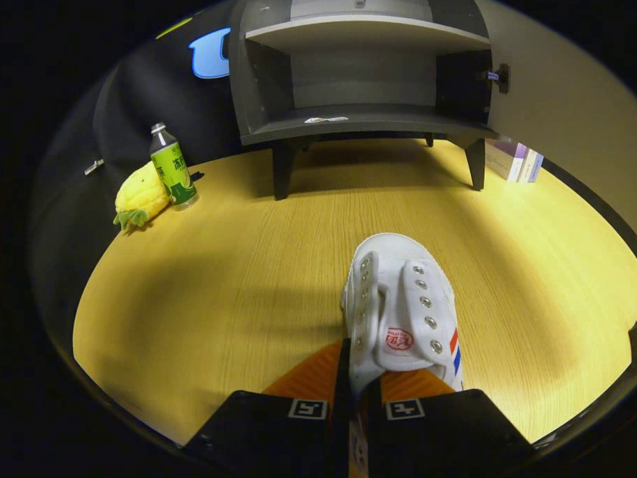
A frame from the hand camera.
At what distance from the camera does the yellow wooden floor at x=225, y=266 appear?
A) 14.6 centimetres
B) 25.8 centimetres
B
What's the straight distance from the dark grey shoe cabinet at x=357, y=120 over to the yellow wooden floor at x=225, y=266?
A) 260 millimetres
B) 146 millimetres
A
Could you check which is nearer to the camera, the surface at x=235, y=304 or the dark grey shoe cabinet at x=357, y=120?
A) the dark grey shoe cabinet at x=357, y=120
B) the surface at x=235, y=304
B
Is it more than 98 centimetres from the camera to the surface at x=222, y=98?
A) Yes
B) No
B
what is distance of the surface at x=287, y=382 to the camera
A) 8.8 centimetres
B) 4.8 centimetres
A
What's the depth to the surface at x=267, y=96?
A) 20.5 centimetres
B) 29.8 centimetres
B
